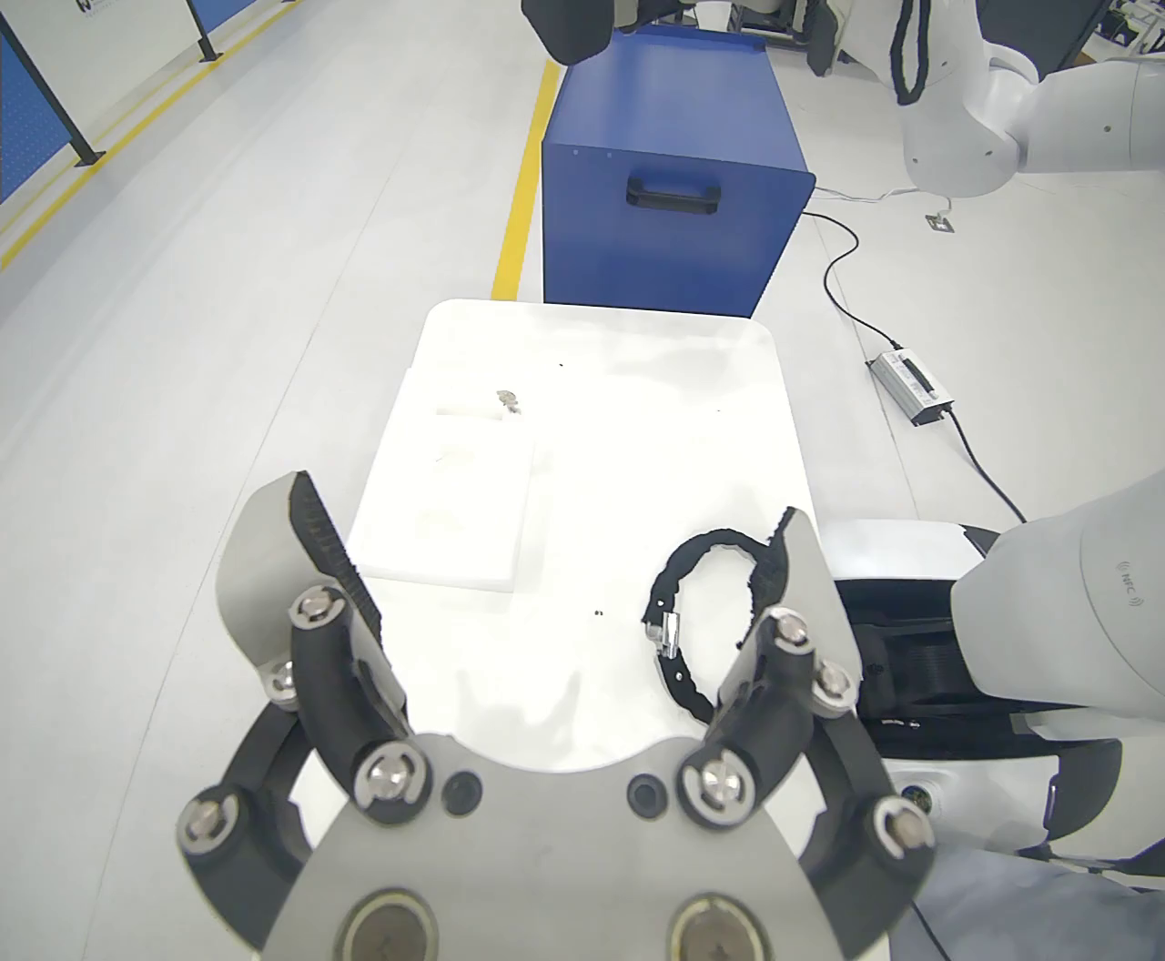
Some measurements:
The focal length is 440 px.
the power adapter at (912, 388)/the blue cabinet at (674, 200) farther from lens: The power adapter.
the power adapter at (912, 388) major axis length: 29.5 centimeters.
the lock at (670, 635) distance from viewpoint: 47.3 centimeters.
the tray at (444, 530) range from camera: 52.6 centimeters.
the power adapter at (912, 388) width, estimated: 15.6 centimeters.
depth to the key at (505, 399): 62.0 centimeters.
